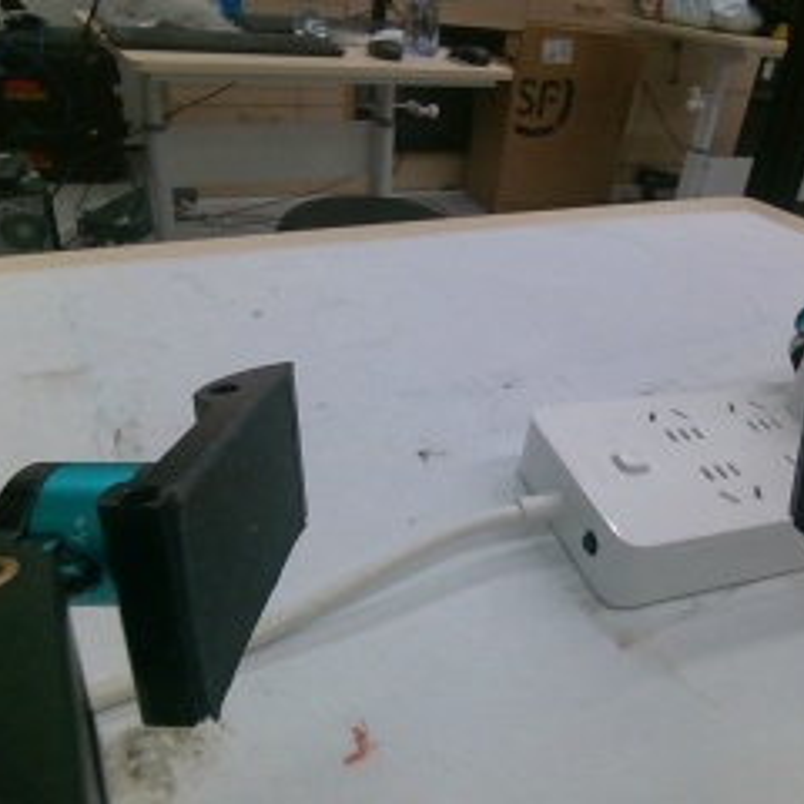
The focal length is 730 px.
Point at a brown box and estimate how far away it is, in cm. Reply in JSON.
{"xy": [551, 122], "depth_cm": 264.9}
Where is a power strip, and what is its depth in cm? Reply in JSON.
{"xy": [671, 467], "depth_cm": 28.1}
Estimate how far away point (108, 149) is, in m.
2.417
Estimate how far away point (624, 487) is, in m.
0.266
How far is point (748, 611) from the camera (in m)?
0.262
